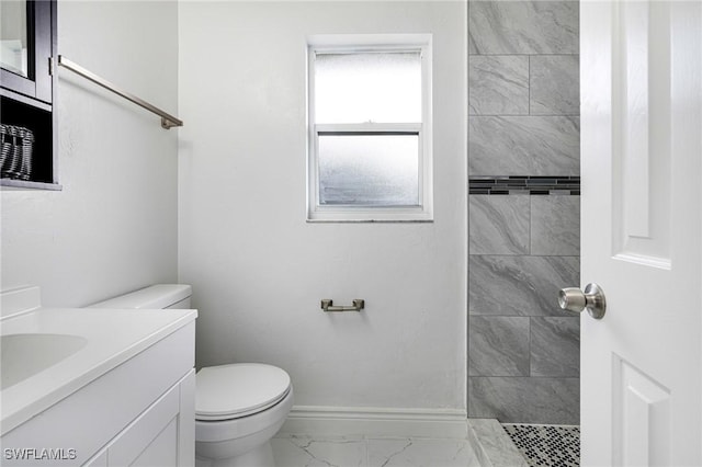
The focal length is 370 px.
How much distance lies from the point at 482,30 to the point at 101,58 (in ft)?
5.35

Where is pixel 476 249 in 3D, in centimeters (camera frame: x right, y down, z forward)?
(61, 8, 180)

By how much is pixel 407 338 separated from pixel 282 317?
63 cm

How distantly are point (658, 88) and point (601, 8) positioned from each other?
24 cm

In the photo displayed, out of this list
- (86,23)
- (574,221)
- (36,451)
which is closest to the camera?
(36,451)

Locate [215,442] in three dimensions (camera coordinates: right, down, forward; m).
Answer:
(-0.45, 0.70, 1.24)

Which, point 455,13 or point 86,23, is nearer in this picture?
point 86,23

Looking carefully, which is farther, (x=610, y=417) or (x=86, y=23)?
(x=86, y=23)

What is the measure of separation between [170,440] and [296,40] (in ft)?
5.73

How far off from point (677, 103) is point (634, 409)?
450mm

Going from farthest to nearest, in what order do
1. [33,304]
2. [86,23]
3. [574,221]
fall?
[574,221] → [86,23] → [33,304]

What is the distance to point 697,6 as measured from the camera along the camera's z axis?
1.48 ft

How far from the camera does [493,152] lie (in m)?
1.79

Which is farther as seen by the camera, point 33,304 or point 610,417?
point 33,304

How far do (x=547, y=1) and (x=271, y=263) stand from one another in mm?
1847

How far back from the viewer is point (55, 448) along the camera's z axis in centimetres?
58

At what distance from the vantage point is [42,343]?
2.81ft

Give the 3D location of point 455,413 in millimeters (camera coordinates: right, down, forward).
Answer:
(517, 890, 1839)

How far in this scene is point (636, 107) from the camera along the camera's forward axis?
0.57 metres

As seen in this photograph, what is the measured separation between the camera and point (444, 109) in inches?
72.4

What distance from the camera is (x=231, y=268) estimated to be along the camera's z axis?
6.17 ft

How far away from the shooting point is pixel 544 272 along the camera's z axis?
5.91ft

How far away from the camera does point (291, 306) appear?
1.87 m
